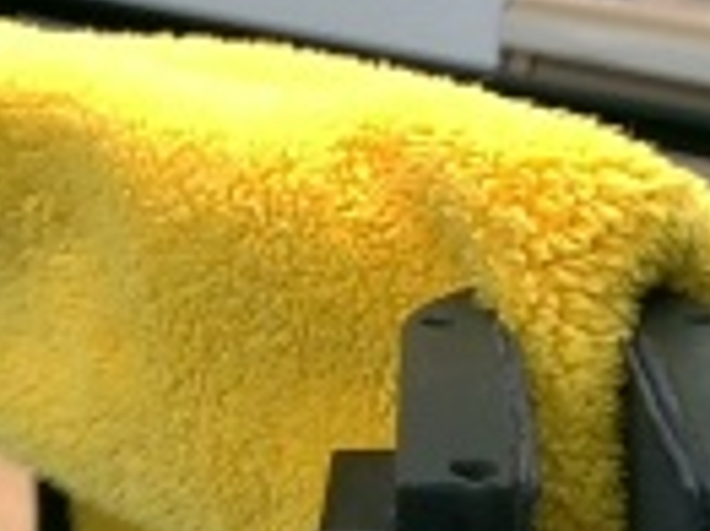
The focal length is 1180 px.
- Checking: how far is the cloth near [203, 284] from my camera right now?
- 14.7 cm.
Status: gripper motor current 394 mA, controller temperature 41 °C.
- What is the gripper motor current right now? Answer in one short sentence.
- The gripper motor current is 394 mA.
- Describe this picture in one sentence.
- A fluffy yellow cloth fills most of the view, with dark gripper fingers in front of it at the lower right.
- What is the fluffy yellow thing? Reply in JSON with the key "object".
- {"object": "cloth"}
